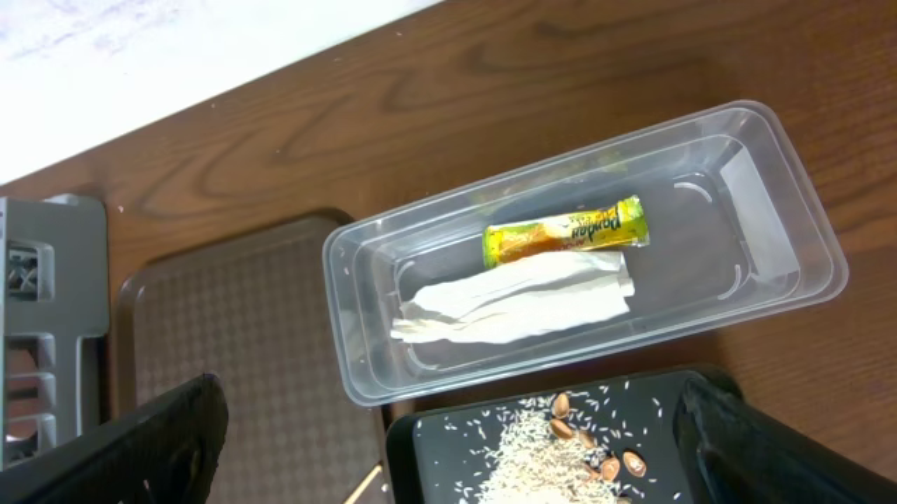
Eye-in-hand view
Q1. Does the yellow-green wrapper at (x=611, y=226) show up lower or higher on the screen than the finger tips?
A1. higher

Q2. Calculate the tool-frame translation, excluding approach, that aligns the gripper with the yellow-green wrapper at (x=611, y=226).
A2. 0.132 m to the right; 0.062 m down

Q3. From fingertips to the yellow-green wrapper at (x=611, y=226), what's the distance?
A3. about 0.305 m

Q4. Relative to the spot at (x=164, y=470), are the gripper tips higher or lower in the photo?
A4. higher

